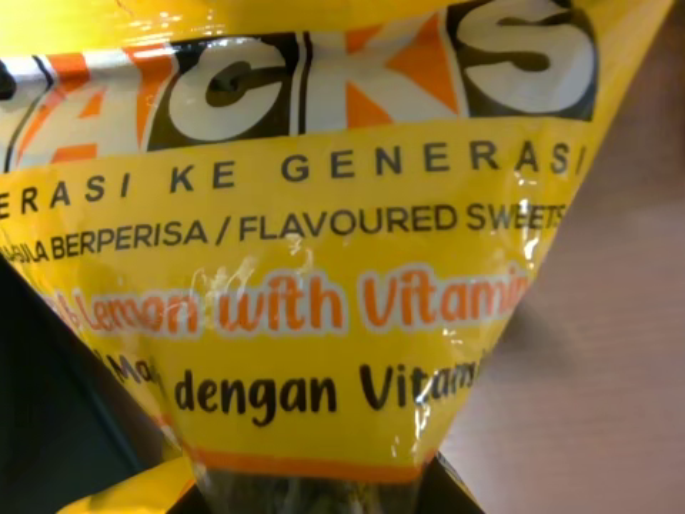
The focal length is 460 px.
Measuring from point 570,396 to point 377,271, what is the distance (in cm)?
10.0

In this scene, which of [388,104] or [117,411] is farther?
[117,411]

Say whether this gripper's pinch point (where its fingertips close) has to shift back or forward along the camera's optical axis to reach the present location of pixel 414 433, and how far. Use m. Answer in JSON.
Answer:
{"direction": "back", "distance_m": 0.033}

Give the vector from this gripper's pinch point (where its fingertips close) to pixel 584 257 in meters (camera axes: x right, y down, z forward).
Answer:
(0.063, -0.034, 0.019)

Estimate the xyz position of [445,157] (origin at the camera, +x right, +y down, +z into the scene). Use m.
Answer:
(0.014, -0.014, 0.065)

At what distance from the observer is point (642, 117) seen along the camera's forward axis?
0.098 meters

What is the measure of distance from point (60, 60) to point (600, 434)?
6.45 inches

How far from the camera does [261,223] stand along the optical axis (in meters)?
0.065

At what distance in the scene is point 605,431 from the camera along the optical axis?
0.139 metres

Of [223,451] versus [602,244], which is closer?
[223,451]

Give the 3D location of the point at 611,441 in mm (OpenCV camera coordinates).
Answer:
(79, 55, 141)

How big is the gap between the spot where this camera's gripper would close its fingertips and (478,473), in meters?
0.081

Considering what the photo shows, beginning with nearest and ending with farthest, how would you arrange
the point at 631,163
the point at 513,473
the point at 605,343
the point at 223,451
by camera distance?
the point at 223,451 → the point at 631,163 → the point at 605,343 → the point at 513,473

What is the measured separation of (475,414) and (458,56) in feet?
0.340

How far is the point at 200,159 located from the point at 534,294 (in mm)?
89

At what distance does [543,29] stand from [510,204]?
0.030m

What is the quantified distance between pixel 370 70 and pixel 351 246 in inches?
1.16

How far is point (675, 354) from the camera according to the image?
0.126 meters

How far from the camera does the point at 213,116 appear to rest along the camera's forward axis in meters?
0.072

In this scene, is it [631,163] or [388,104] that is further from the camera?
[631,163]

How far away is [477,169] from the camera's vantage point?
0.065 metres

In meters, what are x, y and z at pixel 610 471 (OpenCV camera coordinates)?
(0.082, 0.066, 0.147)

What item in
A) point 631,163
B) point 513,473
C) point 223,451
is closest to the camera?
point 223,451

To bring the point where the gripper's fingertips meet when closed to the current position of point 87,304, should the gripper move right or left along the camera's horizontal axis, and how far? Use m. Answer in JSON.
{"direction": "left", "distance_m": 0.032}

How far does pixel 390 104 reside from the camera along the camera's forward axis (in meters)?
0.068

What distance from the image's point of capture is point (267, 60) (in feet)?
0.251

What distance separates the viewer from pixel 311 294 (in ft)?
0.201
